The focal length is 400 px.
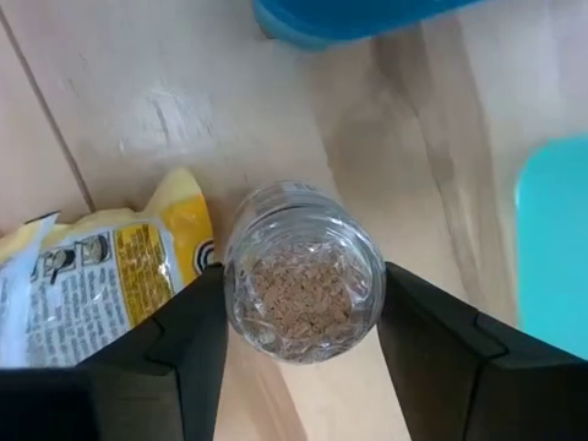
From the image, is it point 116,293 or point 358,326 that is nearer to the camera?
point 358,326

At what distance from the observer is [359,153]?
0.481ft

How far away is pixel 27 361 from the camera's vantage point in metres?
0.10

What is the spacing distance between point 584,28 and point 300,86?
0.10 meters

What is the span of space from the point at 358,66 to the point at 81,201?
10.9cm

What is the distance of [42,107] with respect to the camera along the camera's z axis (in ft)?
0.43

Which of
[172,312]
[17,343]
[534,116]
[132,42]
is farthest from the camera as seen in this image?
[534,116]

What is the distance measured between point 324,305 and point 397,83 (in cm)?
9.1

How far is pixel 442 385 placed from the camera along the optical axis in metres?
0.07

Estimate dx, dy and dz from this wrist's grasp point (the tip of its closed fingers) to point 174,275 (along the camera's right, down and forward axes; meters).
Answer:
(-0.039, -0.002, 0.006)

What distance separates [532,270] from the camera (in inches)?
6.43

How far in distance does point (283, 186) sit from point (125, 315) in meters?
0.06

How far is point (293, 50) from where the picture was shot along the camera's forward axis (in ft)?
0.45

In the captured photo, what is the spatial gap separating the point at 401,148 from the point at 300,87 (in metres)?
0.04

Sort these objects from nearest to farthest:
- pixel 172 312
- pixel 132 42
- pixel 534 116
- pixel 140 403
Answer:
pixel 140 403 → pixel 172 312 → pixel 132 42 → pixel 534 116

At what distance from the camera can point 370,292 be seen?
0.09 metres

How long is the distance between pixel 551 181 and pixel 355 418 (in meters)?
0.12

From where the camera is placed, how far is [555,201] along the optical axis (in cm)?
14.9

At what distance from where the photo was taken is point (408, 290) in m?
0.09

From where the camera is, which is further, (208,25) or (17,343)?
(208,25)

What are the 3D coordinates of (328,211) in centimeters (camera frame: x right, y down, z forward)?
(0.8, -0.2, 9.4)

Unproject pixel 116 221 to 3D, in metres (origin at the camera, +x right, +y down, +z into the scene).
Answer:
(-0.056, 0.000, 0.124)

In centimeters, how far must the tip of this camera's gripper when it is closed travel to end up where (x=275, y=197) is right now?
2.6

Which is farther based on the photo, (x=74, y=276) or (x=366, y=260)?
(x=74, y=276)

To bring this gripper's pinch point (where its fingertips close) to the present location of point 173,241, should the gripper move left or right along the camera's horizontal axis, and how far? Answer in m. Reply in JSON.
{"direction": "left", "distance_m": 0.041}

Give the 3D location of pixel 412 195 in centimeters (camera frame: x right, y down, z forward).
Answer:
(4.4, -0.9, 15.3)

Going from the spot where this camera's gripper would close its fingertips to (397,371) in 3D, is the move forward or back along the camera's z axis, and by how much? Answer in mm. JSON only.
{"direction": "back", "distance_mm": 19}
